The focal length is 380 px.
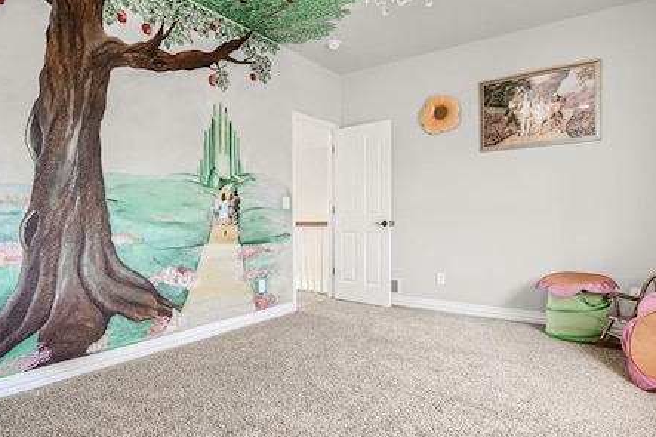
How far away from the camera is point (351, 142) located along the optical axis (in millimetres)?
4519

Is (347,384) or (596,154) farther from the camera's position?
(596,154)

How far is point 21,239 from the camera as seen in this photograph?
6.89 feet

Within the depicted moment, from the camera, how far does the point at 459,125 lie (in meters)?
3.92

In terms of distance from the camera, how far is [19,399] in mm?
2001

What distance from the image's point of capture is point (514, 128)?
3627 millimetres

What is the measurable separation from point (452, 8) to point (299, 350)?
2977mm

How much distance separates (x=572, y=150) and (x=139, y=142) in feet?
11.6

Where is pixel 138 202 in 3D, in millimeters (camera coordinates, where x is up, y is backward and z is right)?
(117, -2670, -1356)

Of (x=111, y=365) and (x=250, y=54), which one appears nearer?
(x=111, y=365)

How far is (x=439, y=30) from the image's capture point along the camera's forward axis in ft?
11.6

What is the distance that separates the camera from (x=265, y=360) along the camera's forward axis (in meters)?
2.56

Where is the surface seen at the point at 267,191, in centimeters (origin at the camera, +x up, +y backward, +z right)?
(26, -371, -60)

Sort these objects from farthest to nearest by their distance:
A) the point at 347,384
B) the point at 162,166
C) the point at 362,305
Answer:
the point at 362,305
the point at 162,166
the point at 347,384

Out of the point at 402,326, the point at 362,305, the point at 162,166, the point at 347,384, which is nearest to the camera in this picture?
the point at 347,384

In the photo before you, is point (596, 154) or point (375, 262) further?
point (375, 262)

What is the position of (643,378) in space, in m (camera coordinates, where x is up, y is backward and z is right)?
(-0.87, -2.15, 1.72)

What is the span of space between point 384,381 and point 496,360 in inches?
34.4

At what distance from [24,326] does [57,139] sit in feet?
3.60

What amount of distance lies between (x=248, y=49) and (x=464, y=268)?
2.98m

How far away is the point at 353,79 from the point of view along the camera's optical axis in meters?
4.59

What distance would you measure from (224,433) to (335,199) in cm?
326

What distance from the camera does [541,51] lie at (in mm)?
3504
